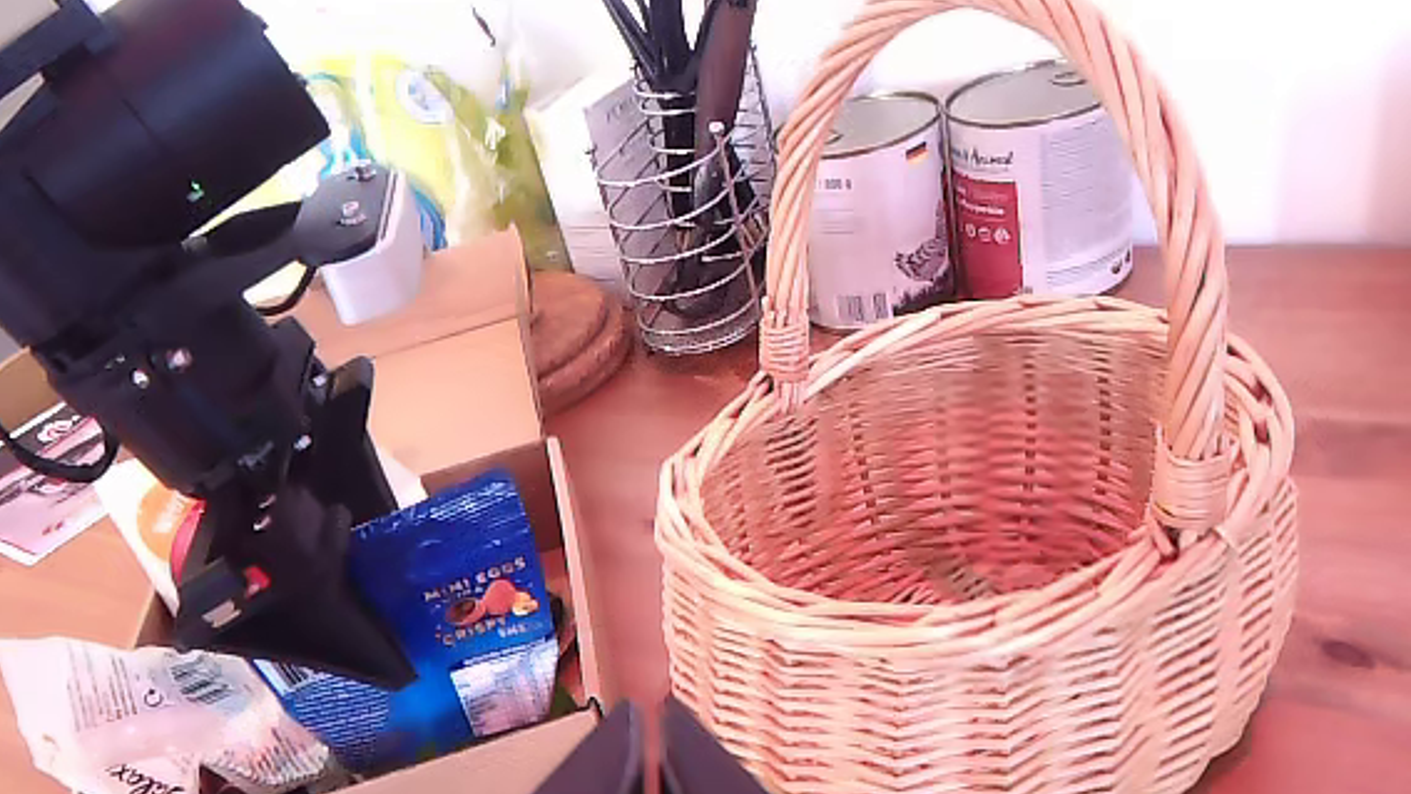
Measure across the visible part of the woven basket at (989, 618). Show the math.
Physical span ≈ 18.5 cm
Edge pixels: (760, 358), (1297, 547)
Span in pixels = √((1297 − 760)² + (547 − 358)²) = 569 px
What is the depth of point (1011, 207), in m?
0.631
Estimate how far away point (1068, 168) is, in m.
0.610
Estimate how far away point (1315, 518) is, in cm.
47.1
